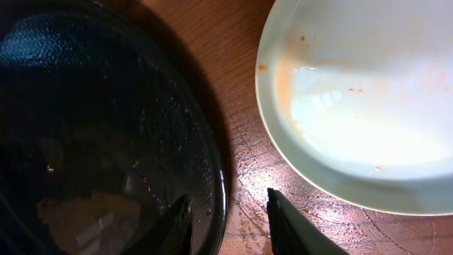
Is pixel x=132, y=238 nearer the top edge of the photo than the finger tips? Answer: No.
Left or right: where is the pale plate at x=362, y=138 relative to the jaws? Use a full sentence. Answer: To line up with the pale plate, the gripper must shift right.
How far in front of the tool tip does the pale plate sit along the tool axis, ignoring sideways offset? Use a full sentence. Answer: The approach depth from the fingertips to the pale plate is about 81 mm.
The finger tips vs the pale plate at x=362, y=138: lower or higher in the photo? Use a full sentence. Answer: In the photo, the finger tips appear lower than the pale plate at x=362, y=138.
